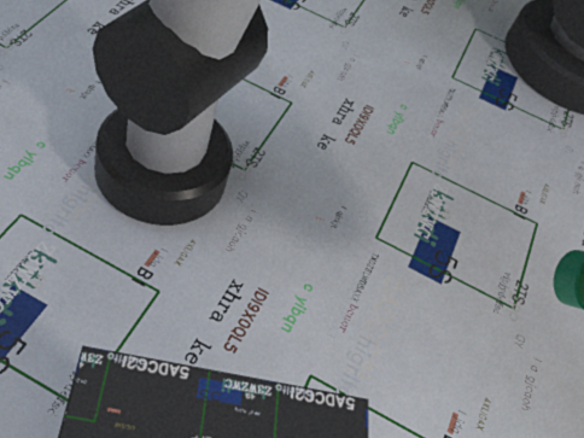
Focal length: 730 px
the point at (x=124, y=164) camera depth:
45.9 centimeters
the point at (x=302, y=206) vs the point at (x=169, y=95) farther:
The point at (x=302, y=206)
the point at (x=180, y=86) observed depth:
37.9 centimeters
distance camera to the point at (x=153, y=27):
37.1 centimeters
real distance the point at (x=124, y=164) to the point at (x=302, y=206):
13.3 centimeters
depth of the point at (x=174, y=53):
37.0 centimeters
